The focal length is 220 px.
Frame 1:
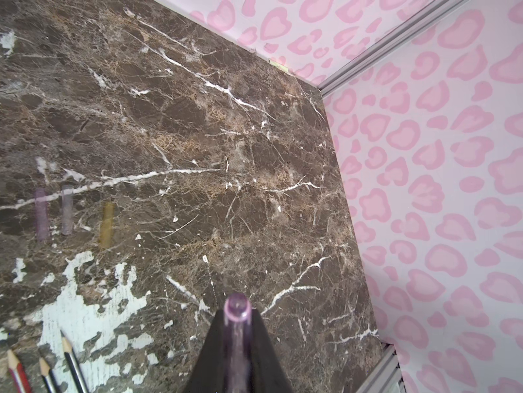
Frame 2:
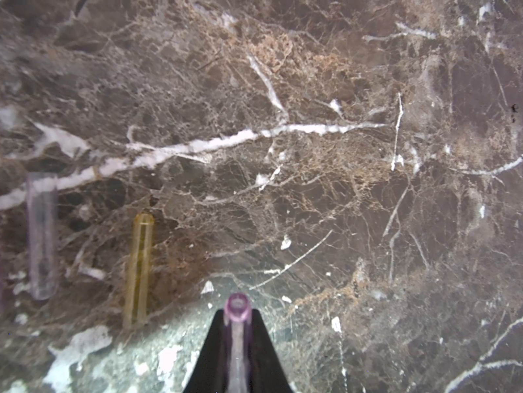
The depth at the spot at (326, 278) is 15.2 cm.
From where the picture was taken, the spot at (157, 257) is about 10.4 cm away.
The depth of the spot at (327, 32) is 14.9 cm.
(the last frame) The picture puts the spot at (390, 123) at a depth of 17.7 cm.
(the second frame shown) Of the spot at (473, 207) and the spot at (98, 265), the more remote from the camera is the spot at (473, 207).
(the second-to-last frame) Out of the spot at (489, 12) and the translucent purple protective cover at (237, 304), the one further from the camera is the spot at (489, 12).
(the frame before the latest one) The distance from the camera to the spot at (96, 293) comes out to 21.0 cm.
